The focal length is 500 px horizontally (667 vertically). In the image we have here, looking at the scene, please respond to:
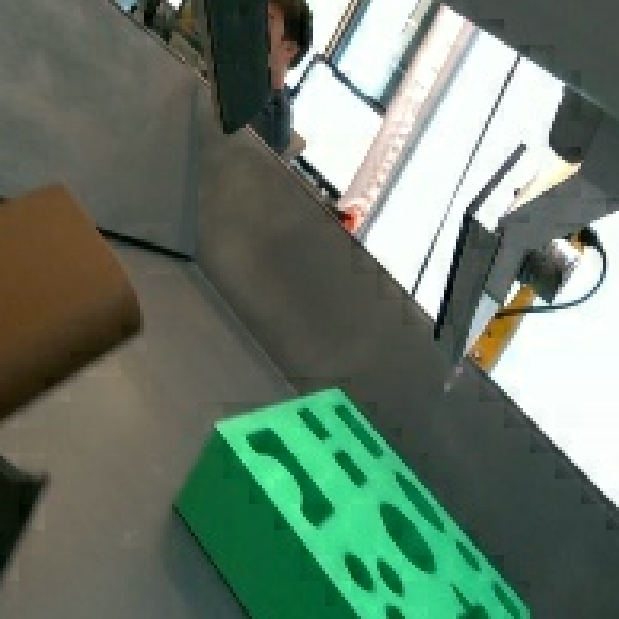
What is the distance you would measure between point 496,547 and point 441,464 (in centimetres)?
7.8

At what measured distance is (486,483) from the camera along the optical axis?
1.654ft

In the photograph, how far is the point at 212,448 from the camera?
0.30m

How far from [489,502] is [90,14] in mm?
564

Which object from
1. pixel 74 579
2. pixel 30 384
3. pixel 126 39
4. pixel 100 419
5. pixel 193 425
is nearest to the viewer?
pixel 30 384

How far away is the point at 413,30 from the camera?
3.08 m

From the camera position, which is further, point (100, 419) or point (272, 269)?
point (272, 269)

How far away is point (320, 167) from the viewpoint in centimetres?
254.6

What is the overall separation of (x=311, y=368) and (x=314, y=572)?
0.31 m

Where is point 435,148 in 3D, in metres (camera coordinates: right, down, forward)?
(0.166, -0.159, 0.649)

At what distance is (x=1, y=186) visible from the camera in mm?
412

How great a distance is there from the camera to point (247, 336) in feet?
1.95

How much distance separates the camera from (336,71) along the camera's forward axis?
2.60 m

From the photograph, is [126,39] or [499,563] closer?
[499,563]

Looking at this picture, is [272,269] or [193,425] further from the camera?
[272,269]

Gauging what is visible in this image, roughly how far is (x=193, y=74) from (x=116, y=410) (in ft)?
1.51

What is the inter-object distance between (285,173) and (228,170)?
0.266 ft

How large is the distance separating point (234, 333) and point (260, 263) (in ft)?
0.27

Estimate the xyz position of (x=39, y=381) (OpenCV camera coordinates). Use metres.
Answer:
(-0.090, 0.018, 0.166)

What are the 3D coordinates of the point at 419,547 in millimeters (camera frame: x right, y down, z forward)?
(87, 140, 391)

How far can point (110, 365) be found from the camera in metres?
0.37

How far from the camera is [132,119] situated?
1.856ft

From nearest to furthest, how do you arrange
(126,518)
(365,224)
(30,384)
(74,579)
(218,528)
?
(30,384), (74,579), (126,518), (218,528), (365,224)
